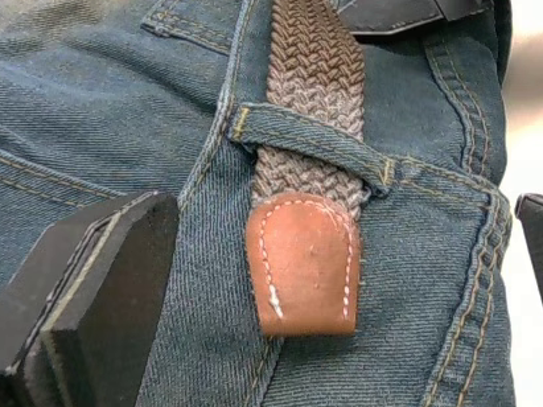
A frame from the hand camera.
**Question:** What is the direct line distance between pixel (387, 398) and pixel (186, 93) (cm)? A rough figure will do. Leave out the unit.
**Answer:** 14

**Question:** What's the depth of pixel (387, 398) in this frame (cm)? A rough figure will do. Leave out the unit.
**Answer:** 15

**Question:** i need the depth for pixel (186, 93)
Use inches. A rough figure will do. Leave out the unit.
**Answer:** 8

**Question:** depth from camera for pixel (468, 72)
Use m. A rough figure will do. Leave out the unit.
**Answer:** 0.22

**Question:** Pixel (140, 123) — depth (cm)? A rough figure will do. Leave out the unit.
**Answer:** 20

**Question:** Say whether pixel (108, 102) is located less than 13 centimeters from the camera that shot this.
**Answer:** No

